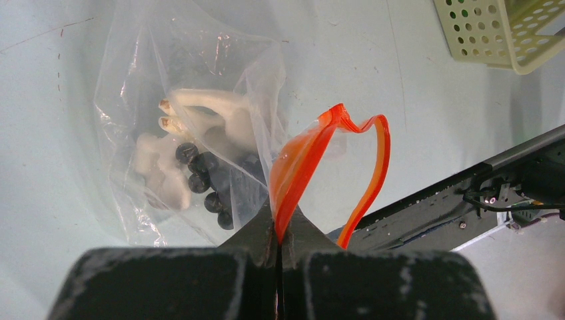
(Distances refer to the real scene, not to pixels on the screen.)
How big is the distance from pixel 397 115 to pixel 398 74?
0.163 feet

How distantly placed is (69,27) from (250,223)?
254mm

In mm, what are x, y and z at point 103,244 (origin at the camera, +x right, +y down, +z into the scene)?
(-194, 90, 306)

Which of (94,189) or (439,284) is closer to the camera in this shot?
(439,284)

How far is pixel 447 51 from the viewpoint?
1.126ft

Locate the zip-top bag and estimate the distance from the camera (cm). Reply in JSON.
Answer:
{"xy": [166, 74], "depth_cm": 26.8}

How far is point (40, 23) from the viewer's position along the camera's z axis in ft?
0.757

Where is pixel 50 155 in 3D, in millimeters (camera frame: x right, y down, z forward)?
(-217, -5, 264)

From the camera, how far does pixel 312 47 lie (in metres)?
0.297

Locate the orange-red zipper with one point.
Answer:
(313, 153)

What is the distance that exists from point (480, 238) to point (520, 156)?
145mm

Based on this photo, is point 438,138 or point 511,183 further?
point 511,183

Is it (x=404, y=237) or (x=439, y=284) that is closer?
(x=439, y=284)

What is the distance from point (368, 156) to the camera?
0.362m

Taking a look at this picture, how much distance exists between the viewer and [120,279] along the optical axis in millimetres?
32

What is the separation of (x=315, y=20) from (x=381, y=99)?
12.0 cm

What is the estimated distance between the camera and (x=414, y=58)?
0.334 meters

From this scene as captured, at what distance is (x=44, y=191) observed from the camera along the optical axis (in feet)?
0.895

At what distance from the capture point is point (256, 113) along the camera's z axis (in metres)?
0.290
